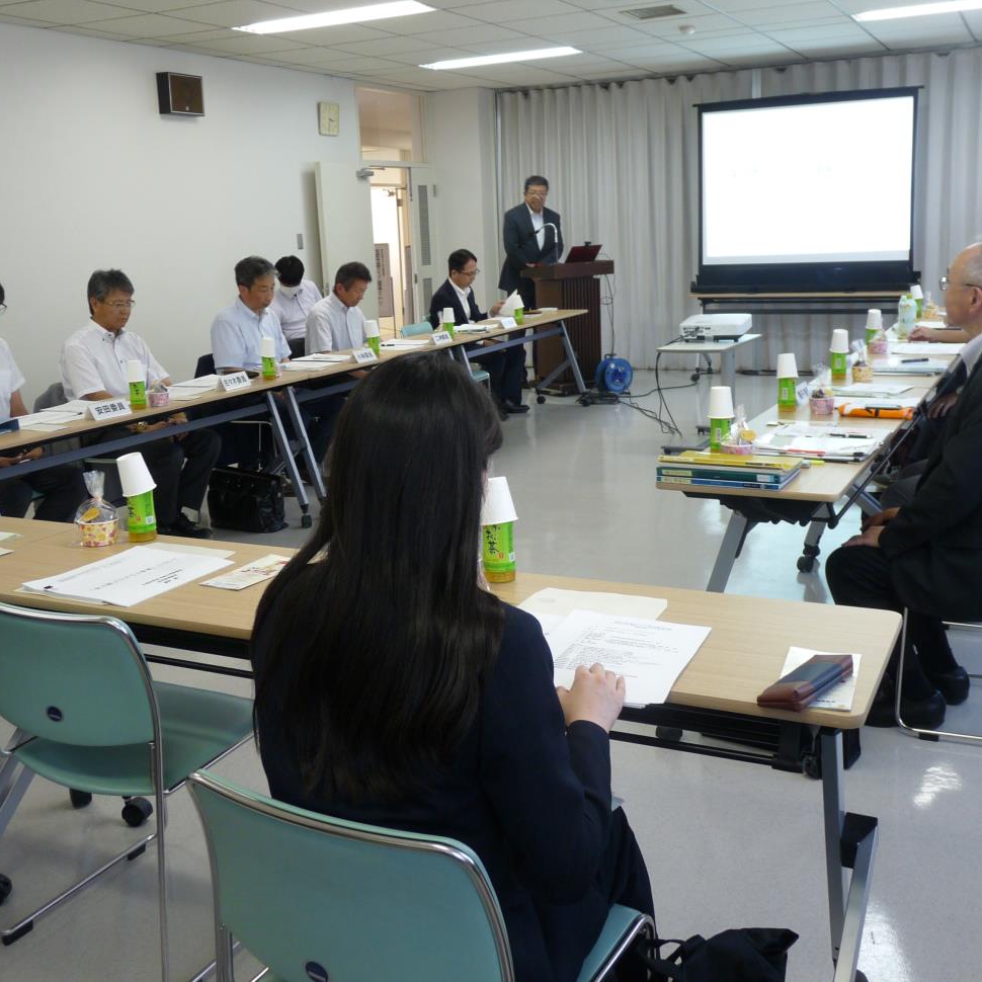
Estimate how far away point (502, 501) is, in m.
2.100
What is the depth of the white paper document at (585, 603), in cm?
201.6
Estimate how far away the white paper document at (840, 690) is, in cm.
157.6
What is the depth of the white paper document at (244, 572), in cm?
228.5
